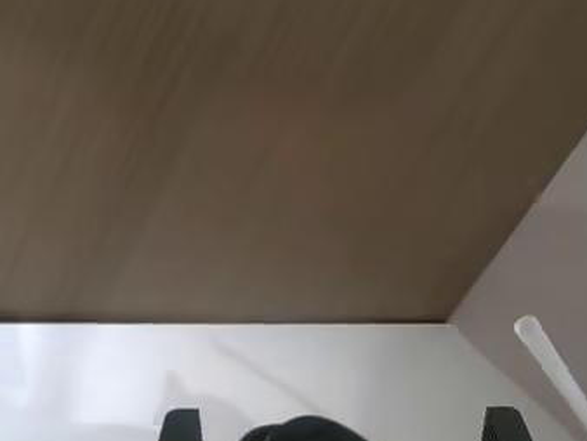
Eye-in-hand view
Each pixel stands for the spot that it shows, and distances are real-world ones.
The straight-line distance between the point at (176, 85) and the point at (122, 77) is 35 millimetres.
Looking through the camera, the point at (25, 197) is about 392 millimetres away.
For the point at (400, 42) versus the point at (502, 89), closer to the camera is the point at (400, 42).
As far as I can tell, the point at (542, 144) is 752 millimetres from the camera.
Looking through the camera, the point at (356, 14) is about 471 millimetres away.
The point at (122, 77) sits 388 millimetres from the camera.
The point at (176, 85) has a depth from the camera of 413 millimetres.
